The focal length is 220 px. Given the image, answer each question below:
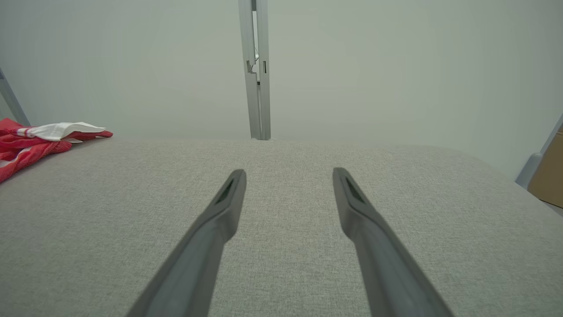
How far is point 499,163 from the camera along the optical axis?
74.4cm

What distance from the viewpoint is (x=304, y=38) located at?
631 millimetres

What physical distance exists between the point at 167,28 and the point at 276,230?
715mm

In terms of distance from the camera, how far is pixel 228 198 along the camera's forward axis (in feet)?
0.295

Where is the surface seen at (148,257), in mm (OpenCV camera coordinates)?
(-136, 103, 221)

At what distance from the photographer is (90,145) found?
1.526 ft

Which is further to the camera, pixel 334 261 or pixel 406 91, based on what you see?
pixel 406 91

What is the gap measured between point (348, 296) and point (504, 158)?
3.001 ft

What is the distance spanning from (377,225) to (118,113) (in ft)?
3.283

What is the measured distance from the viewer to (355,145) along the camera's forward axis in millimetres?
451

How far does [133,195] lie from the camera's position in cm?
30.2

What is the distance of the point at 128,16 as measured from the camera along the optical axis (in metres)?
0.648

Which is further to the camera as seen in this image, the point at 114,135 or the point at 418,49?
the point at 114,135

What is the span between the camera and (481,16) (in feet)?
1.823

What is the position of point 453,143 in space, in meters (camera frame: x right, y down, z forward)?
(0.588, -0.047, 0.729)

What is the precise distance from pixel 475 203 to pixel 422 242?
0.132m

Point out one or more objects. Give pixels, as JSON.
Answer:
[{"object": "garment", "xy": [26, 141]}]

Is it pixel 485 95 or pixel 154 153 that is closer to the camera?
pixel 154 153
